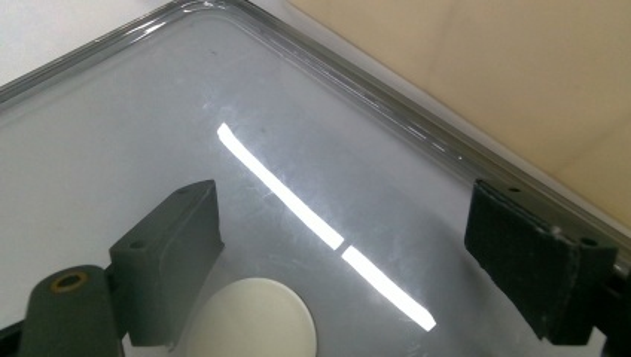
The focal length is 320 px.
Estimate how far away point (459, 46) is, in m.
0.111
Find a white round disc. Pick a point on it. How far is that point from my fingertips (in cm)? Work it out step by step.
Where the fingertips would meet: at (340, 196), depth ≈ 11.2 cm
White round disc: at (255, 323), depth ≈ 9.2 cm
Ahead = object depth − fingertip depth = 9.2 − 11.2 = -2.0 cm
Right of the fingertips ≈ -2.6 cm
Down from the fingertips ≈ 3.5 cm
Total distance = √(ahead² + right² + down²) = √((-2.0)² + (-2.6)² + 3.5²) = 4.8 cm
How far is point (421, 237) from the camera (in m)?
0.108
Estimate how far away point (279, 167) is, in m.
0.122
